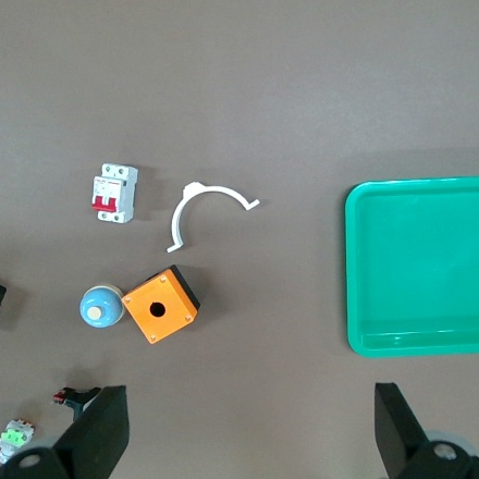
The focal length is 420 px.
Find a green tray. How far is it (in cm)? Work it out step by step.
Position in the image: (458, 261)
Opposite edges: (458, 177), (466, 352)
Size in pixels = √((466 - 458)² + (352 - 177)²) = 175 px
Physical size ≈ 26.3 cm
Distance from the camera = focal length × physical size / size in pixels = 420 × 26.3 / 175 = 63.1 cm
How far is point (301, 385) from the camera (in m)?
0.671
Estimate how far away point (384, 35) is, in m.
0.583
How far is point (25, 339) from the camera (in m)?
0.656
